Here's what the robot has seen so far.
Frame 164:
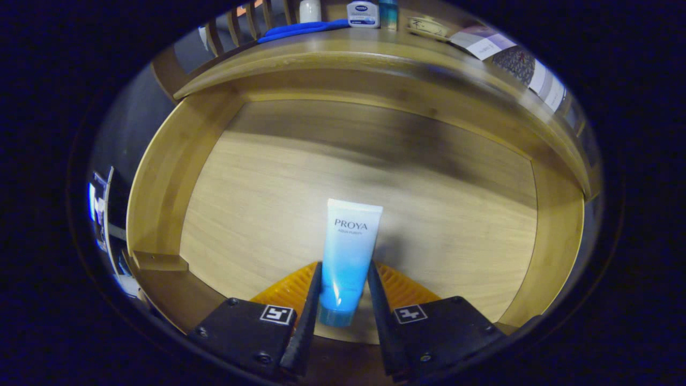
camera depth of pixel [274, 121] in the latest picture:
197 millimeters
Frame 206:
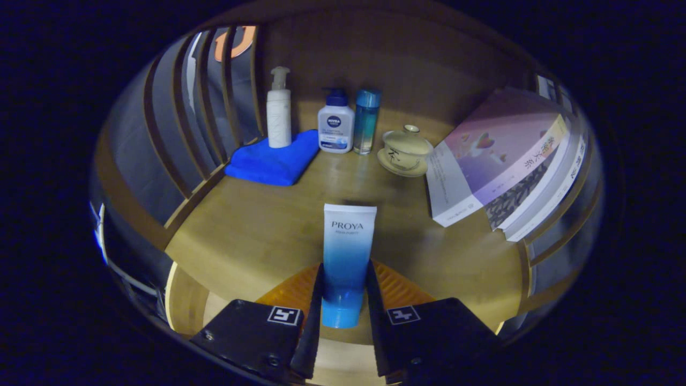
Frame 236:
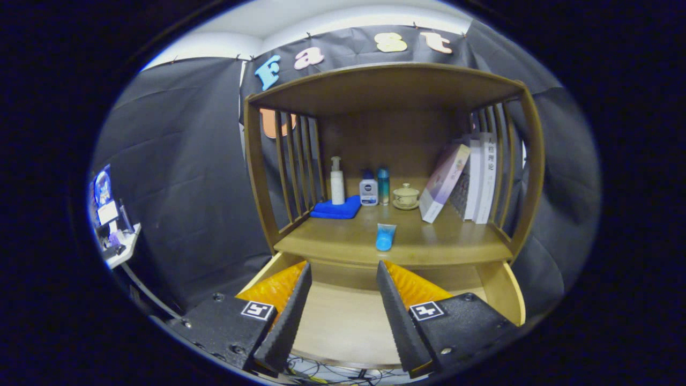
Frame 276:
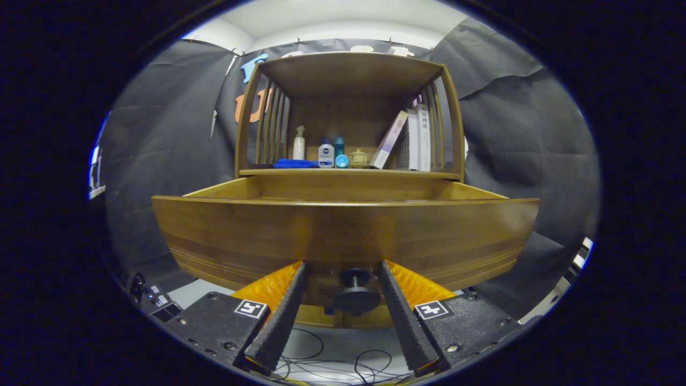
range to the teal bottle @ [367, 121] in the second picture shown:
254 millimeters
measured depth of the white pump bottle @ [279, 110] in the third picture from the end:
246 millimeters
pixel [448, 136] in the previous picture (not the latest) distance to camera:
471 millimeters
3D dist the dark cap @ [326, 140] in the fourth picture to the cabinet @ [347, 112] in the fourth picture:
183 millimeters
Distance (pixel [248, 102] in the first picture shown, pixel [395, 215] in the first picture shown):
300 millimeters
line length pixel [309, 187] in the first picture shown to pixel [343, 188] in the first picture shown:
33 millimeters
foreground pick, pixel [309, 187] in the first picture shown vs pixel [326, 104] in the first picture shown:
pixel [309, 187] in the first picture shown
